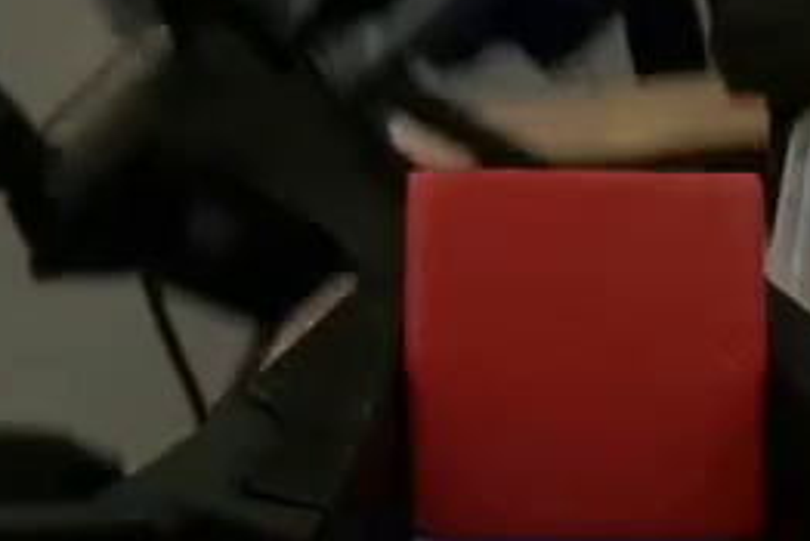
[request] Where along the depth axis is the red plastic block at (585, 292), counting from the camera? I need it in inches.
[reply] ~3.3 in
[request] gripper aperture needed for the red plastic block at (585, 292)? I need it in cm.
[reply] ~3.0 cm
